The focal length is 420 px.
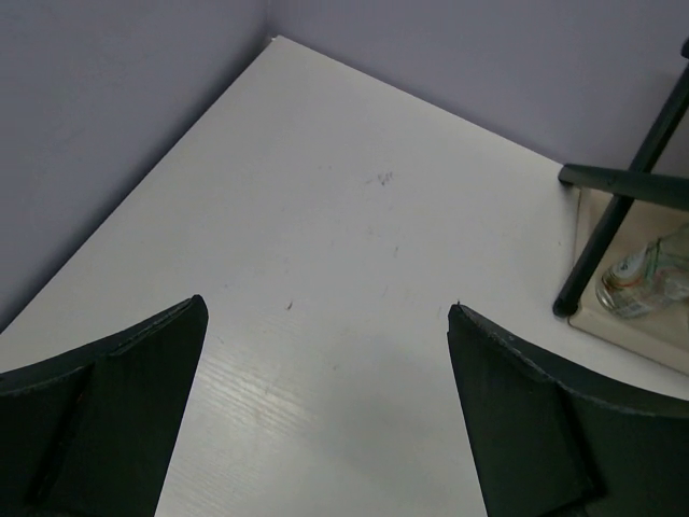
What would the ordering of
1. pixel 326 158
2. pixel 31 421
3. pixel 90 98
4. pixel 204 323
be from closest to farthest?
1. pixel 31 421
2. pixel 204 323
3. pixel 90 98
4. pixel 326 158

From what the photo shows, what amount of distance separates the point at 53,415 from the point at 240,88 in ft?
1.89

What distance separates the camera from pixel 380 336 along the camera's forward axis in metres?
0.45

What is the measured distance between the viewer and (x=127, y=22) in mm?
375

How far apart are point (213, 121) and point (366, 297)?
0.30 meters

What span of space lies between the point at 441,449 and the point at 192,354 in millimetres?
338

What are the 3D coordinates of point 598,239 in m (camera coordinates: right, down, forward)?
(0.282, -0.024, 0.463)

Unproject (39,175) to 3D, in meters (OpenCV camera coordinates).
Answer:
(-0.261, -0.074, 0.358)

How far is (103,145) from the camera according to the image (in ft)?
1.37

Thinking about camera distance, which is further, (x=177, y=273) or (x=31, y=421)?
(x=177, y=273)

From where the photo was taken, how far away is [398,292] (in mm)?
473

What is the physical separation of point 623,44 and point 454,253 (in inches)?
12.17

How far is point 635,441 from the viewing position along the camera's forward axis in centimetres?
5.3

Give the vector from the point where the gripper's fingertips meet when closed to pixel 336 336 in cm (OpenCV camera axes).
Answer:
(-0.1, 6.0, 28.7)

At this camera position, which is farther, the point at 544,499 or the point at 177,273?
the point at 177,273

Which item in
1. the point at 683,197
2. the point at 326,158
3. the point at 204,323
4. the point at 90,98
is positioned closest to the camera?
the point at 204,323

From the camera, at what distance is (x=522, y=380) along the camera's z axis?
0.09m

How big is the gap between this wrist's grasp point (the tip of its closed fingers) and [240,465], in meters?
0.28

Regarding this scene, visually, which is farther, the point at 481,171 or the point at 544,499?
the point at 481,171

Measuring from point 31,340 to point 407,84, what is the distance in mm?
567

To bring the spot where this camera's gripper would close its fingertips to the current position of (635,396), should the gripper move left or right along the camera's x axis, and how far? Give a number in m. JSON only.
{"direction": "right", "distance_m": 0.056}

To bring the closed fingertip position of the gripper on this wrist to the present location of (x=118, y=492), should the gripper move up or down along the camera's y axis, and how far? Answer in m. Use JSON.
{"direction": "down", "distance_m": 0.034}

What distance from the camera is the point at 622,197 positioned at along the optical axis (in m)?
0.45

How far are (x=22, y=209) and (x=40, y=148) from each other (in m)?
0.06

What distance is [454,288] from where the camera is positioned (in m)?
0.49

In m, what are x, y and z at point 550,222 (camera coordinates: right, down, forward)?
(0.279, -0.052, 0.563)

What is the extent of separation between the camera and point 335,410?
0.40m
